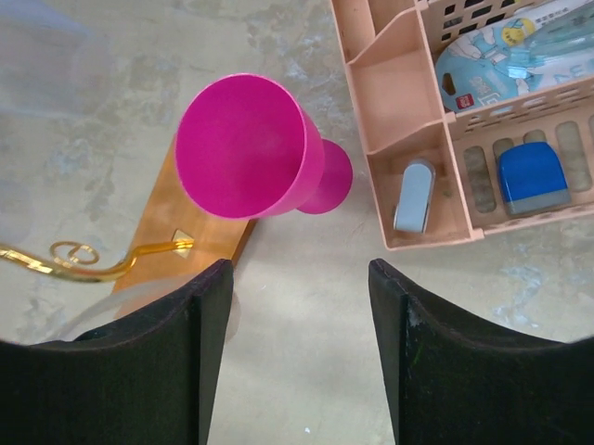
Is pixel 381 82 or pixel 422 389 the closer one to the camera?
pixel 422 389

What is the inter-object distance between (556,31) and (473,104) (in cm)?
6.9

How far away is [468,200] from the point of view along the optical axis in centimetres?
31.7

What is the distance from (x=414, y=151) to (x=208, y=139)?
18.0 cm

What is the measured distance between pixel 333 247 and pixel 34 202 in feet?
1.355

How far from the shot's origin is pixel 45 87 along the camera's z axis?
47.2 centimetres

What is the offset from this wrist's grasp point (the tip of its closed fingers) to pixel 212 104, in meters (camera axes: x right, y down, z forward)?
(-0.054, -0.090, 0.070)

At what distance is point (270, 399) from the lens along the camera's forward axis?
383 millimetres

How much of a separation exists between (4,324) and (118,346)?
608mm

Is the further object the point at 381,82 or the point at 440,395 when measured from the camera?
the point at 381,82

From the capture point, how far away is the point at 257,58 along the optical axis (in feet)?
1.241

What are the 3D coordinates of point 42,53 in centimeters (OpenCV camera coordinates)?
(-34.3, -22.9, 47.3)

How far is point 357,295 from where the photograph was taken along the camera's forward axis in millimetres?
352

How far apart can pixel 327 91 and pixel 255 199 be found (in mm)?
164

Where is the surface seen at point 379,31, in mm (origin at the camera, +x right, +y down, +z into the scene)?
(69, -178, 327)

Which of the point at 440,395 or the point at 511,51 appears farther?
the point at 511,51

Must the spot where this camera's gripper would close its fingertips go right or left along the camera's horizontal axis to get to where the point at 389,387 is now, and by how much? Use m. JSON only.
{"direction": "right", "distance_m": 0.028}

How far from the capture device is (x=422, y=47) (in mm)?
260

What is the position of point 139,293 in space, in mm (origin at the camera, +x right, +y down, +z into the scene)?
(-183, 74, 406)

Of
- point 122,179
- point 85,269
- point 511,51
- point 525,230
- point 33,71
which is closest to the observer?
point 85,269

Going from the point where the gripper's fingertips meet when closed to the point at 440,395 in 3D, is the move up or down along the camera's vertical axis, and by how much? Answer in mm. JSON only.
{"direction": "down", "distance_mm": 18}

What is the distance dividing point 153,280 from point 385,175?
0.271 m

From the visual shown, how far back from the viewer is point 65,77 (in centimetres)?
46.1

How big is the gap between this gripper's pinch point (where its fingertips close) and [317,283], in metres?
0.219

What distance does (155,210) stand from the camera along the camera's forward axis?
0.397m

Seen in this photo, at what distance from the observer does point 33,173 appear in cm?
48.2

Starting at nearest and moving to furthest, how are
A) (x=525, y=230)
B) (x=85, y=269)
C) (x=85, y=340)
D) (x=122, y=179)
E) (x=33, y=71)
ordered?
1. (x=85, y=340)
2. (x=85, y=269)
3. (x=525, y=230)
4. (x=122, y=179)
5. (x=33, y=71)
